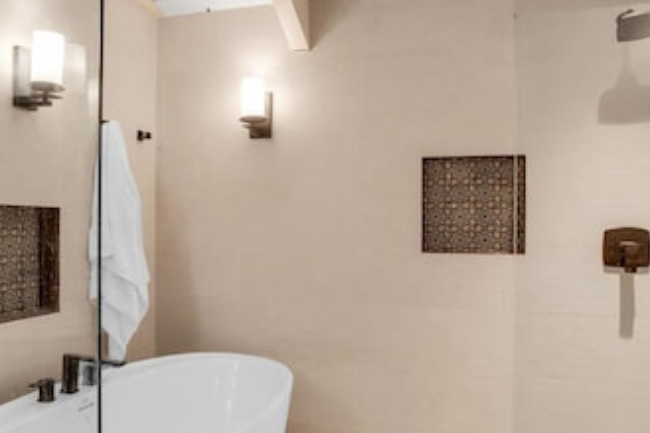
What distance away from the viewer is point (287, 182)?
9.90ft

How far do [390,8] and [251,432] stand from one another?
202 centimetres

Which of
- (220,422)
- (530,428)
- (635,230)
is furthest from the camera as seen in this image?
(220,422)

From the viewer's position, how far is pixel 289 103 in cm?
304

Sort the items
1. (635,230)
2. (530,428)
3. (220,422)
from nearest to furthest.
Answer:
(635,230) < (530,428) < (220,422)

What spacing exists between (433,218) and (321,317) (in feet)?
2.31

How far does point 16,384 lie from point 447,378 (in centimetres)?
203

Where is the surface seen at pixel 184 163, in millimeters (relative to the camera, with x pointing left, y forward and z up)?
(706, 2998, 264)

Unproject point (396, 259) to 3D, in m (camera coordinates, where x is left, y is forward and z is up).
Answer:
(-0.31, 2.95, -0.21)

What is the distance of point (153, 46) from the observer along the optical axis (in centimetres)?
294

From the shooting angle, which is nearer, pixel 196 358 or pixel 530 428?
pixel 530 428

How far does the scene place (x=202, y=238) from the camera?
3.01 meters

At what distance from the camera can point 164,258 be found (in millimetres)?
2965

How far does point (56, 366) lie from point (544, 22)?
166cm

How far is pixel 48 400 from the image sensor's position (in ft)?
4.47

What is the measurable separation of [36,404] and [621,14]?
5.55 ft

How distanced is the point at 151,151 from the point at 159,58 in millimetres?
465

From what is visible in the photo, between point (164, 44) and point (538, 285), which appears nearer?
point (538, 285)

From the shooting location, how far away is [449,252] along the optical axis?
2917 mm

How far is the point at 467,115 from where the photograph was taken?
9.54 feet

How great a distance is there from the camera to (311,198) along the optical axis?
3.01 metres

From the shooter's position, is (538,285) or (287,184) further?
(287,184)

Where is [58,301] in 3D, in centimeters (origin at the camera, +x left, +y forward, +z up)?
(64, 138, -20)
